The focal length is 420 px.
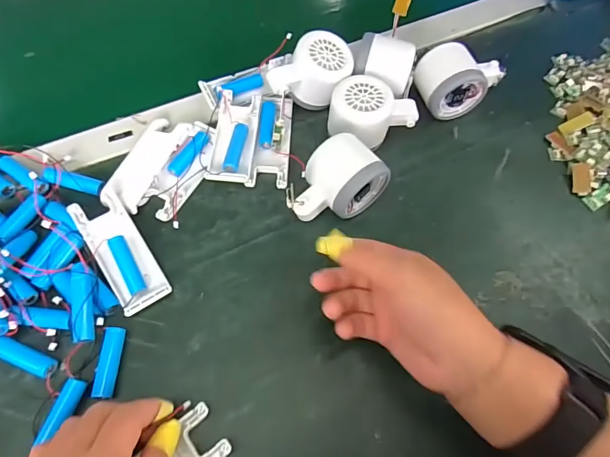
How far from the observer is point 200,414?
0.296 meters

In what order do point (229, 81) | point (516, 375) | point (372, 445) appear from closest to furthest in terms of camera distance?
point (516, 375), point (372, 445), point (229, 81)

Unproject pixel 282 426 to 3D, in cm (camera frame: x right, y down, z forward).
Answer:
(-1.7, 14.4, 30.4)

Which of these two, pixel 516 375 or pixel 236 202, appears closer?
pixel 516 375

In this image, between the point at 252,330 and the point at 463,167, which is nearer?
the point at 252,330

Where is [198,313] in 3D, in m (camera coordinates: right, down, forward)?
(-0.087, 0.069, 0.338)

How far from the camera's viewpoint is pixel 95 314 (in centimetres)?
31.6

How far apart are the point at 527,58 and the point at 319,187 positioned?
0.320 meters

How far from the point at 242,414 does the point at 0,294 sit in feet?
0.670

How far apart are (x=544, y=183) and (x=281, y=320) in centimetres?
28.9

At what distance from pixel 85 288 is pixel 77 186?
10.1 cm

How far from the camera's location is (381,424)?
1.002ft

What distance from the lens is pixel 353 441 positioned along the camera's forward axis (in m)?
0.300

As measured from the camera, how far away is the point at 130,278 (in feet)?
1.098

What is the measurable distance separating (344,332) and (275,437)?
3.73 inches

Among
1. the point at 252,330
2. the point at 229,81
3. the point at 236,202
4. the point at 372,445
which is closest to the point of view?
the point at 372,445

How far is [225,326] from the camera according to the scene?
33.5cm

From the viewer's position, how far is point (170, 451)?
0.270 meters

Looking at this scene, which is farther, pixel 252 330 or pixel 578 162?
pixel 578 162

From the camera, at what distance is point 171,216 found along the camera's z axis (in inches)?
14.49

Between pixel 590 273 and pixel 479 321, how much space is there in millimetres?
181

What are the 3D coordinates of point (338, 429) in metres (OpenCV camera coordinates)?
(0.024, 0.146, 0.303)

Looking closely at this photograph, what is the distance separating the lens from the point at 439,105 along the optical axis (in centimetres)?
41.8
